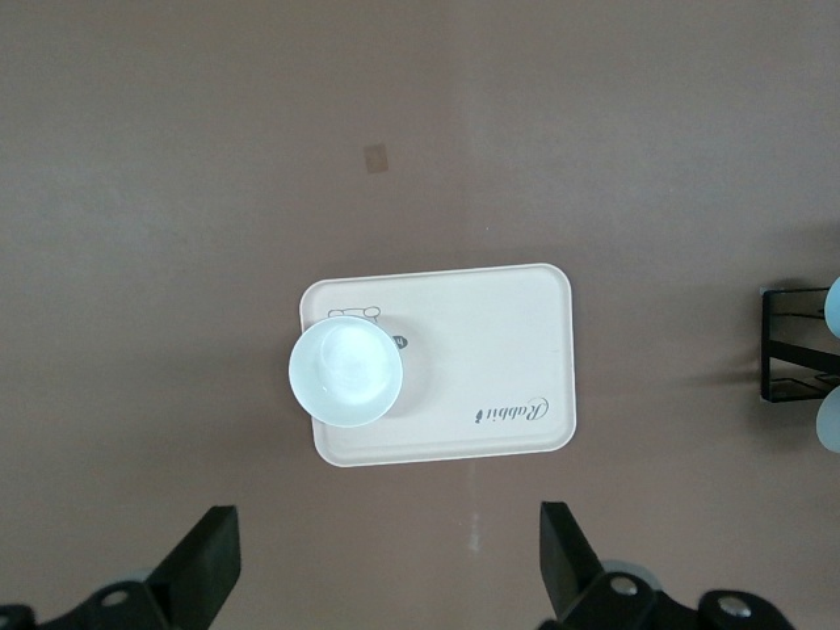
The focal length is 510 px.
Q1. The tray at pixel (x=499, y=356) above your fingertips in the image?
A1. yes

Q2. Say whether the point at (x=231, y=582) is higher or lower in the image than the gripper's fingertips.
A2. lower

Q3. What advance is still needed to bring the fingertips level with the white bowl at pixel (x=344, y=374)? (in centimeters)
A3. roughly 40.8 centimeters

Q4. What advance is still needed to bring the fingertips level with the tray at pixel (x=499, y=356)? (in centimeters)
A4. roughly 42.2 centimeters

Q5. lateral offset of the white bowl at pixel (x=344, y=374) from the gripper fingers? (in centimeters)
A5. left 8.0 centimeters

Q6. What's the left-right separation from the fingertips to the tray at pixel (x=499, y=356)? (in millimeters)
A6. right 96 millimeters

